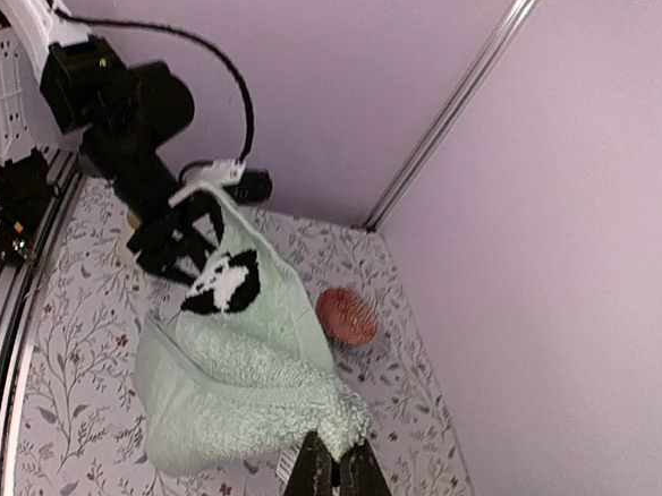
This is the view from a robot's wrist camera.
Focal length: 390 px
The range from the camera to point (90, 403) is 41.1 cm.
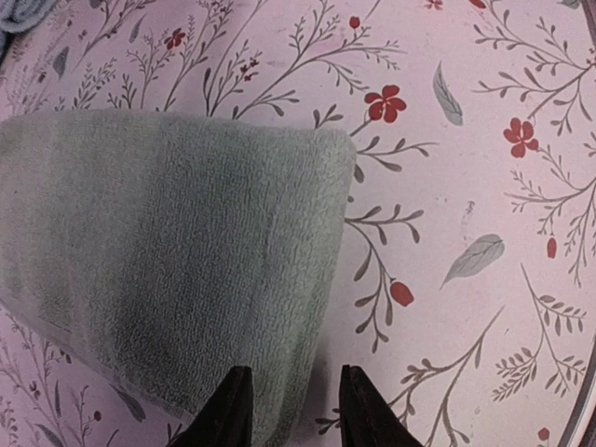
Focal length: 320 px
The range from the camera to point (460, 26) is 12.2 cm.
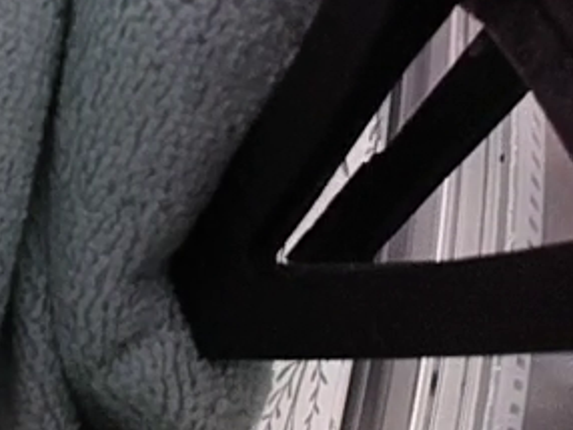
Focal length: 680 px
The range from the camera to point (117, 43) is 8.3 cm.
